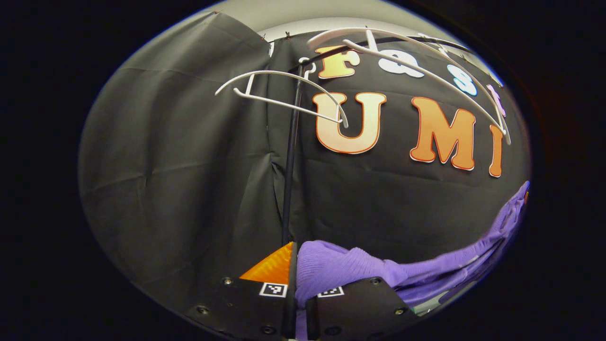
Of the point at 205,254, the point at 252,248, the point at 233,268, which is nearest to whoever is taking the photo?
the point at 205,254

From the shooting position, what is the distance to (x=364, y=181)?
0.62m

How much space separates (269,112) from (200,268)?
964 millimetres

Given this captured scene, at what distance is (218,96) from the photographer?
0.49 meters

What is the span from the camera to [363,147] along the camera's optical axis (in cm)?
60.5

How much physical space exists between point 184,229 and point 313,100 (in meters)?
0.82

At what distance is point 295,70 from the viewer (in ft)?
1.18

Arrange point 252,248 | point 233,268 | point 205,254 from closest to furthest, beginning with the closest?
point 205,254
point 233,268
point 252,248

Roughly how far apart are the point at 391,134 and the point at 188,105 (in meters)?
0.81

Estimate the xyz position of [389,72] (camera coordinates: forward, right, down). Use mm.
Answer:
(442, 392, -512)

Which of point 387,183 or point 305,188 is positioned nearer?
point 387,183

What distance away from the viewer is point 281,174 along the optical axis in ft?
2.60

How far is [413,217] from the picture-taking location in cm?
50.7

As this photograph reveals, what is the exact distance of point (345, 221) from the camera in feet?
2.25

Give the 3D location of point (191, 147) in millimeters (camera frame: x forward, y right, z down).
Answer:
(425, -388, -104)

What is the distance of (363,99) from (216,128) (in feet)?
2.05

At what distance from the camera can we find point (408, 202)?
0.52 m

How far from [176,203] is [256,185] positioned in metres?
0.40

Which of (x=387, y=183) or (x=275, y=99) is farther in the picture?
(x=275, y=99)

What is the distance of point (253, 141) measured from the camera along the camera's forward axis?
70.9 centimetres

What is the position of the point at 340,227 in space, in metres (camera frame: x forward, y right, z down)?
(0.706, 0.197, 0.311)

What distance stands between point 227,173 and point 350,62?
2.725ft

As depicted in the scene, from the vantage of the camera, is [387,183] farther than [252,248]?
No
